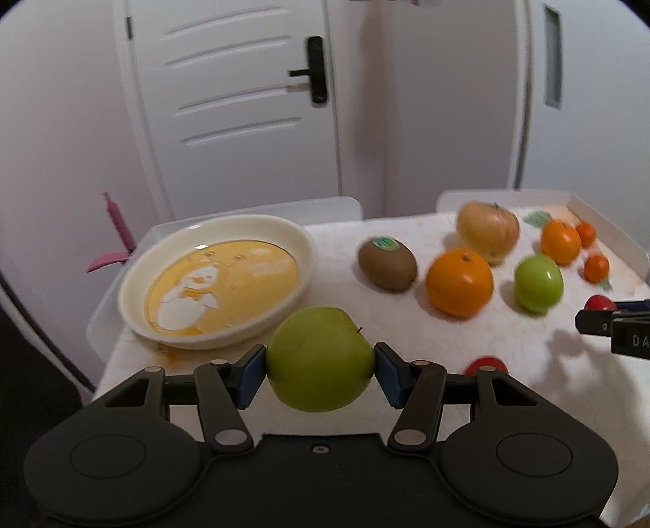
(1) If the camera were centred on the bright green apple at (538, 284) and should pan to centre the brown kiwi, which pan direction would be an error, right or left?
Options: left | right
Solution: right
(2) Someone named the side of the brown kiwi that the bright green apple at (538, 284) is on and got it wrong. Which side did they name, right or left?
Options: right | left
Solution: left
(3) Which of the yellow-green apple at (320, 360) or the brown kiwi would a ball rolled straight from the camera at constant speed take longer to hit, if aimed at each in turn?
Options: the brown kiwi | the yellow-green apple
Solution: the brown kiwi
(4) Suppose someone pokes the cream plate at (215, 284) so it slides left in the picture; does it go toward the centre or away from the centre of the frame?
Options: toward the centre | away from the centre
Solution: away from the centre
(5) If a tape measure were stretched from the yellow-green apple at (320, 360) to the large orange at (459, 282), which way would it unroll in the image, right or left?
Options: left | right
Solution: right
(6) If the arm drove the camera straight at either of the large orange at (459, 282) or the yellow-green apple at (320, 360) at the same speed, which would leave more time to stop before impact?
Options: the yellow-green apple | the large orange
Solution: the large orange
